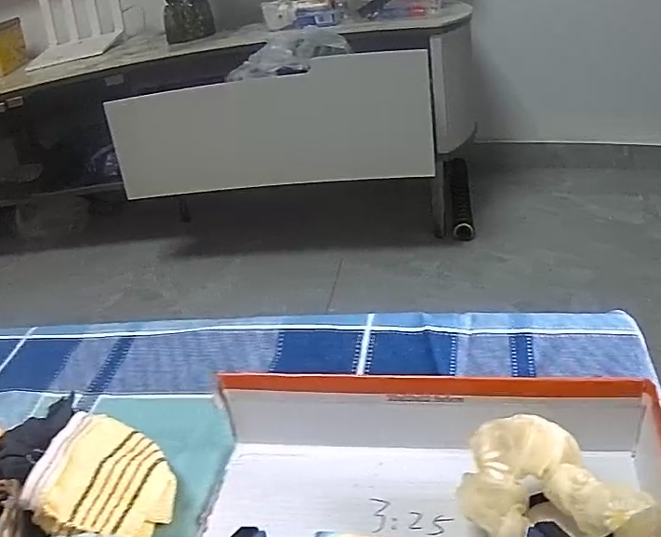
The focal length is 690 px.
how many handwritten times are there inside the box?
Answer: There is one handwritten time inside the box.
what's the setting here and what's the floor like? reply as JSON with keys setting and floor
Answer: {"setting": "indoor room", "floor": "grey, smooth"}
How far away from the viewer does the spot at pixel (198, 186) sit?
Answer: 4.3 ft.
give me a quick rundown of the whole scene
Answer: A checked blue and white cloth fills the foreground, with striped yellow fabric on the left and an open white box holding crumpled pale yellow plastic on the right. Behind it, a white-fronted cabinet with assorted items on top stands on a grey floor against a pale wall.
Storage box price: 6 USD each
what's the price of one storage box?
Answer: 6 USD
